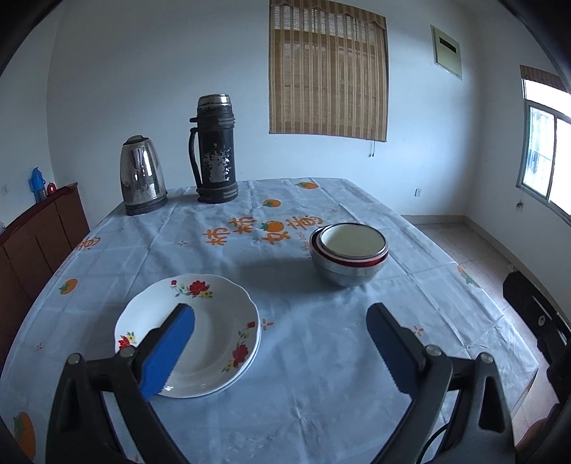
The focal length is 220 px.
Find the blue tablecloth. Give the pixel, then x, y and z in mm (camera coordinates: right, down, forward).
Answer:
(321, 357), at (51, 134, 230)

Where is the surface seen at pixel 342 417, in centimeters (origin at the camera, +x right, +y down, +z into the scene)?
(6.4, 17.6, 16.4)

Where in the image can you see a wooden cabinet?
(34, 236)

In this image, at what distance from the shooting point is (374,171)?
202.8cm

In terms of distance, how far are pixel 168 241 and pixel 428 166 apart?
2.753 meters

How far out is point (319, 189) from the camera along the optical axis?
76.2cm

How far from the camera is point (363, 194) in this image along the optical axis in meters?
0.731

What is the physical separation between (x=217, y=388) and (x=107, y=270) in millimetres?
369

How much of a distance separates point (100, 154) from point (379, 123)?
2811mm

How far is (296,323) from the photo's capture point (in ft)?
0.901

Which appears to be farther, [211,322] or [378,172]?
[378,172]

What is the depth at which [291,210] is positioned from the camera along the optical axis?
0.592 m

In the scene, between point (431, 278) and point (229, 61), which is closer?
point (431, 278)

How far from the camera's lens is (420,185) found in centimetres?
217.1

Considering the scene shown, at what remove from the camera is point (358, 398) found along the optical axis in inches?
7.07

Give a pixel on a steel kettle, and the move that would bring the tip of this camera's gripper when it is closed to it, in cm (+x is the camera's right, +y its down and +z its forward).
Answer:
(142, 175), offset (-42.8, -25.0, 43.2)

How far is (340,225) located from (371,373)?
24.8 centimetres

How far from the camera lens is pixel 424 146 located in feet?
6.307

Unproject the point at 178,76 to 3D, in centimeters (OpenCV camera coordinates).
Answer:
(-85.9, -143.2, 131.1)

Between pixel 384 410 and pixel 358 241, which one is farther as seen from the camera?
pixel 358 241

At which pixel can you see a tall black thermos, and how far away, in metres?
[215, 150], 0.563 metres
